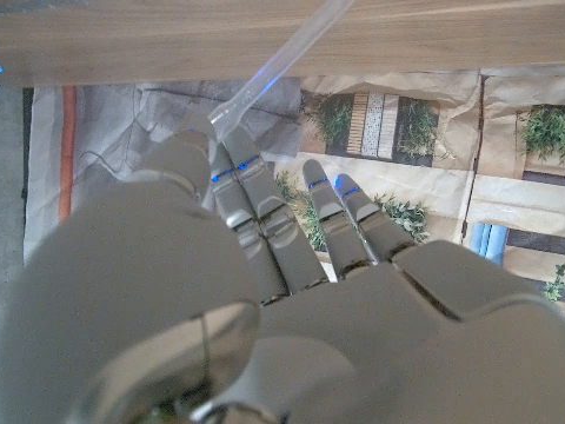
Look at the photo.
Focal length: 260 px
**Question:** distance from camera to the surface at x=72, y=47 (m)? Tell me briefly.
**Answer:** Around 0.537 m.

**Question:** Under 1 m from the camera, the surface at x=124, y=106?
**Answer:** yes

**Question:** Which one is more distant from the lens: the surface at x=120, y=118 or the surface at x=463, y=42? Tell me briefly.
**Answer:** The surface at x=120, y=118, I'd say.

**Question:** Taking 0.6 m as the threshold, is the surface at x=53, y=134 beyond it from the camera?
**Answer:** yes

